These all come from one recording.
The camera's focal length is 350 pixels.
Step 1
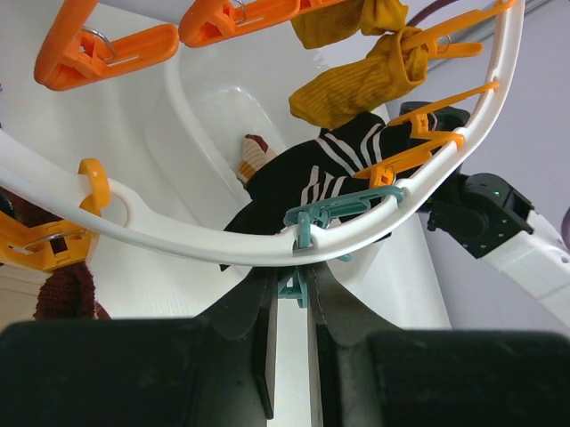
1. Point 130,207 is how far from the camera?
~4.1 inches
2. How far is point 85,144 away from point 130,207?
~13.9 inches
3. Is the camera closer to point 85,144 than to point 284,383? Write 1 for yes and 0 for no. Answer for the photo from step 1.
1
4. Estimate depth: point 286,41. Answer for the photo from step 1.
~20.1 inches
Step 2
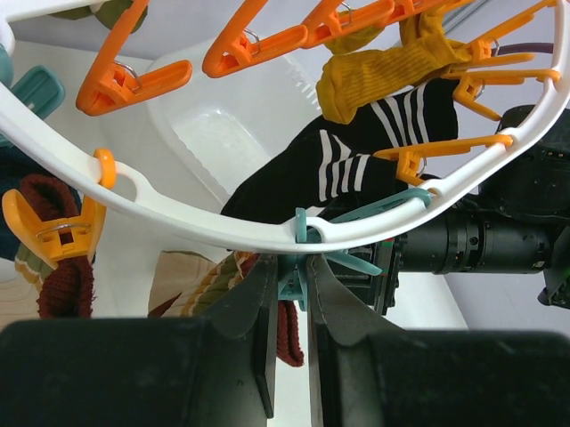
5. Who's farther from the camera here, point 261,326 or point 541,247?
point 541,247
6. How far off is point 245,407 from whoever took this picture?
~2.6 inches
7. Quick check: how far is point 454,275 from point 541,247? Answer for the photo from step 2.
~25.5 inches
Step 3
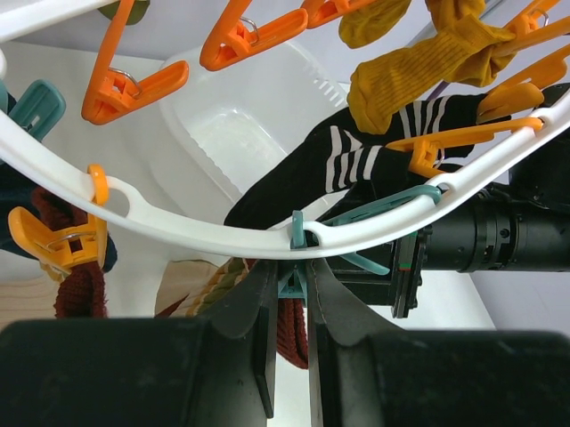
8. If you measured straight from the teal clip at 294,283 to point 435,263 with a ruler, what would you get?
~4.9 inches
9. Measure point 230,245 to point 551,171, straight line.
~7.2 inches
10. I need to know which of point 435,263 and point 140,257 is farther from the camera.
point 140,257
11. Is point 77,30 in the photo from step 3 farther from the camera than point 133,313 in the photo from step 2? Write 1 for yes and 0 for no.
1
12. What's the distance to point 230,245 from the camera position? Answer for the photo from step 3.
~4.6 inches
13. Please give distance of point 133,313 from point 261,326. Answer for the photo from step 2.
~14.3 inches
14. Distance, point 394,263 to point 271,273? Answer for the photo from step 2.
~5.3 inches
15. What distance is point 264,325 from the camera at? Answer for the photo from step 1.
~3.1 inches
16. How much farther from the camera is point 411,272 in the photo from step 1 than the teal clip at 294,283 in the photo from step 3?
25.0 inches
